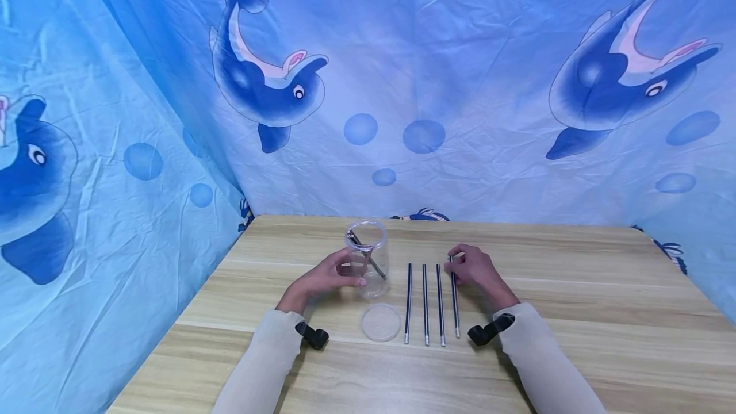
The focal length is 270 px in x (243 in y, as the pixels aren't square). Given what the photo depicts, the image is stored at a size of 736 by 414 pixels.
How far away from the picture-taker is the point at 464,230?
0.684 m

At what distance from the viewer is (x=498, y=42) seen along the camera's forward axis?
41.2cm

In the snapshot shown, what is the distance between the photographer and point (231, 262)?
2.104ft

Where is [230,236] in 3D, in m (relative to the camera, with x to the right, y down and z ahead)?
(-0.372, 0.086, 0.693)

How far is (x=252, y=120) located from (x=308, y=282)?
1.313 ft

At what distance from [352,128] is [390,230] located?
0.303 meters

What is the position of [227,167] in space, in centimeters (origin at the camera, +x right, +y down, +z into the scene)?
(-39.9, -11.9, 72.5)

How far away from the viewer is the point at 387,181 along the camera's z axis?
0.649 meters

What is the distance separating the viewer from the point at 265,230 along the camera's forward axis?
729 mm

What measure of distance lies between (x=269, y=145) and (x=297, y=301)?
1.277ft

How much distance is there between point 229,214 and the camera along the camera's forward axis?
0.685 metres

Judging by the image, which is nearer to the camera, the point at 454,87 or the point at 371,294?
the point at 454,87

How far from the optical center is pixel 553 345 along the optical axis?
0.378 m

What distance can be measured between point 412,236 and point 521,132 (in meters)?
0.347

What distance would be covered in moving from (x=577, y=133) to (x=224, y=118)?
0.725 metres

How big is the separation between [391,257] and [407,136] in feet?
1.000

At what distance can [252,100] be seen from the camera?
54.4 centimetres

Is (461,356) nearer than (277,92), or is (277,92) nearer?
(461,356)

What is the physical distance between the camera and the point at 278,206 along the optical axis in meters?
0.771

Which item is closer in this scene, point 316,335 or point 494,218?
point 316,335

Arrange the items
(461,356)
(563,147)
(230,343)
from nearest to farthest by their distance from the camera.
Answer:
(461,356) → (230,343) → (563,147)

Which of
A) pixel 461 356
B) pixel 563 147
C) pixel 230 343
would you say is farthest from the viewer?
pixel 563 147

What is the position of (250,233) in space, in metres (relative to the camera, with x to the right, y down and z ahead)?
(-0.334, 0.080, 0.722)
